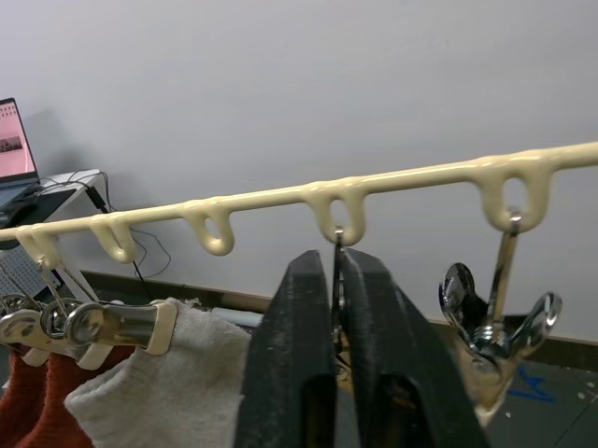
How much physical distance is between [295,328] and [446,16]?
74.1 centimetres

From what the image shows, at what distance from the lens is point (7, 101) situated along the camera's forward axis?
0.946m

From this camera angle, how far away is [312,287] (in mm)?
79

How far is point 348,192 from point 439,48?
2.262ft

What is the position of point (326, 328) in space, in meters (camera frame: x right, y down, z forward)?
(0.005, 0.019, 0.068)

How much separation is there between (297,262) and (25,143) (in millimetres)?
1160

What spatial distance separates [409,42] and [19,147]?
3.310ft

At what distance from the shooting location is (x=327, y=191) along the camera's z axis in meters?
0.110

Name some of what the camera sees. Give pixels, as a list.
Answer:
- grey sock [192, 373]
- clip [334, 245]

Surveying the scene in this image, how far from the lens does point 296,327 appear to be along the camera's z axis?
6.8 centimetres

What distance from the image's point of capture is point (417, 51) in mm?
687

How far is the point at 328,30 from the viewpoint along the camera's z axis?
28.22 inches

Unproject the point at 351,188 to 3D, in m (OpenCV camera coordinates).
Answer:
(0.015, -0.011, 0.109)

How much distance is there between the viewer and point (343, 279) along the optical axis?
0.092m

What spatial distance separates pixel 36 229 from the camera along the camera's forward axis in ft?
0.444
